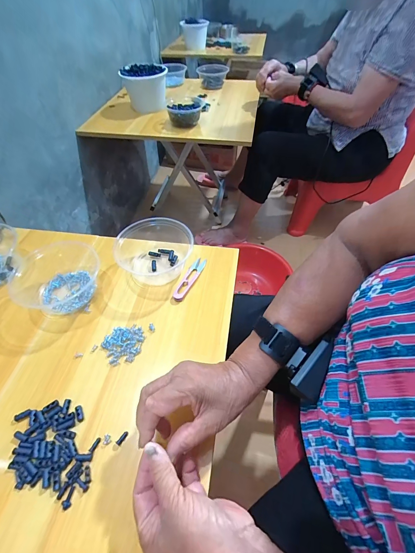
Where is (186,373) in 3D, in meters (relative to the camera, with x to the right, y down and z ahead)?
(-0.022, 0.100, 0.275)

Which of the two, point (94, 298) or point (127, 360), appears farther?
point (94, 298)

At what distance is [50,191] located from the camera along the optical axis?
80.0 centimetres

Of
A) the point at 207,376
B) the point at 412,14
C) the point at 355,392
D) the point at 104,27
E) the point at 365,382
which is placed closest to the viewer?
the point at 365,382

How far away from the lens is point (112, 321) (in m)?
0.43

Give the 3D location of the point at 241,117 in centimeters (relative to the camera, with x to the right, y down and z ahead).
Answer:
(11.9, -55.9, 93.3)

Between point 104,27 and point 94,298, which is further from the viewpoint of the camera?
point 104,27

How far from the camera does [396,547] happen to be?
187 mm

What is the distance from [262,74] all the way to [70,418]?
1.13m

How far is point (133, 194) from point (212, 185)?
1.451ft

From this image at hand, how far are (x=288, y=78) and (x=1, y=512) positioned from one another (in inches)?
51.69

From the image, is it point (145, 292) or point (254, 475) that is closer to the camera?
point (145, 292)

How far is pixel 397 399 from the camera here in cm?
19.2

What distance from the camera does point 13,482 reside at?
30.5cm

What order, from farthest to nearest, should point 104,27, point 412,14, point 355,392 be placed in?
point 104,27, point 412,14, point 355,392

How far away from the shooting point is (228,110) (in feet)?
3.09

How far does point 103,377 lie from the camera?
0.38 m

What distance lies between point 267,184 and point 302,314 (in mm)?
823

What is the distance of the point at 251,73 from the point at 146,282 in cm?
225.1

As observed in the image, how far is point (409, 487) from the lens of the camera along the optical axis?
174mm

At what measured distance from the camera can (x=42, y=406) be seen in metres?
0.35

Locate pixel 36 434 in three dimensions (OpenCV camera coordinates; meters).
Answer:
(-0.213, 0.197, 0.332)

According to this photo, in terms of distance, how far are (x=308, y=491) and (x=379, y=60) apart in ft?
3.38
